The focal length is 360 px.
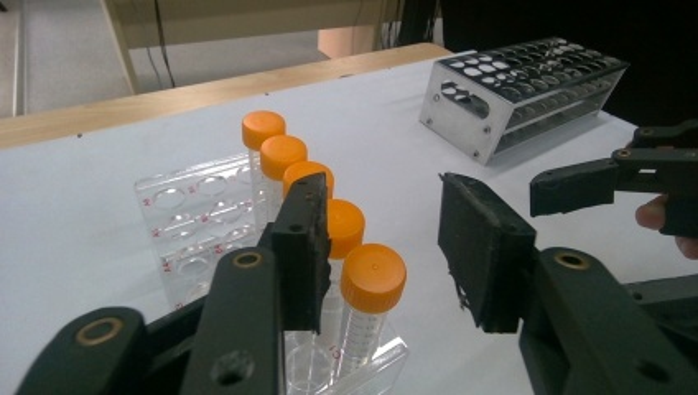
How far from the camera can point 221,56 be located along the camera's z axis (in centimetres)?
213.6

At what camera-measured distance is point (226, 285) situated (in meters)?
0.07

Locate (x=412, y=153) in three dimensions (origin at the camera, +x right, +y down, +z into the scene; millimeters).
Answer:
(67, -46, 375)

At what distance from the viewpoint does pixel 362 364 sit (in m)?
0.14

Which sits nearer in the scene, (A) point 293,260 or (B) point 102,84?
(A) point 293,260

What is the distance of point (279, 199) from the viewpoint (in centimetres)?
16.6

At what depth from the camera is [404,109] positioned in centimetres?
44.6

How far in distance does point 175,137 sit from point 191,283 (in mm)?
243

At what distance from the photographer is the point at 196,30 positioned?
1385 millimetres

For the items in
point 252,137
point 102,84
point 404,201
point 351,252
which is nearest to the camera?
point 351,252

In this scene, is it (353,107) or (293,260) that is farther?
(353,107)

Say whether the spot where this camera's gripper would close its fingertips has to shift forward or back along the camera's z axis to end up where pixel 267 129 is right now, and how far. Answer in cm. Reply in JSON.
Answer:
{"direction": "forward", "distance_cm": 5.6}

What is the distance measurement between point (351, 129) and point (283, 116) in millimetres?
79

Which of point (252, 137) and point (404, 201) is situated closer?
point (252, 137)

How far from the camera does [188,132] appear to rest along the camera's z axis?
1.201 ft

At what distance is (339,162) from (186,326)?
290 mm

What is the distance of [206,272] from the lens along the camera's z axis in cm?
16.7

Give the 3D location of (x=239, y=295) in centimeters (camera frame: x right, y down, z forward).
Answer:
(-2.0, 1.8, 6.4)

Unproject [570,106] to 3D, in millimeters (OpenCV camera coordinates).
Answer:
(253, -105, 405)

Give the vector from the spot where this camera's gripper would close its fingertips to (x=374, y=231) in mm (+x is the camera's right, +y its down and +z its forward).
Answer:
(11, 25, 179)

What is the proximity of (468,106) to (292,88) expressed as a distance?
219mm

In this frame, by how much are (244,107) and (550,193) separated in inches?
13.27

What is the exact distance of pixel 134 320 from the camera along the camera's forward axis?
0.198ft

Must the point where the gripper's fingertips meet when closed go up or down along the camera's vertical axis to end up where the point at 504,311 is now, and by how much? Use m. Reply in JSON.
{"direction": "down", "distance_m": 0.024}

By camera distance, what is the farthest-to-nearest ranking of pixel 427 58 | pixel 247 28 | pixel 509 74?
pixel 247 28 > pixel 427 58 > pixel 509 74

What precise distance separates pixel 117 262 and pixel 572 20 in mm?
1231

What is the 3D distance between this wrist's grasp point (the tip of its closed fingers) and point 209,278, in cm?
9.7
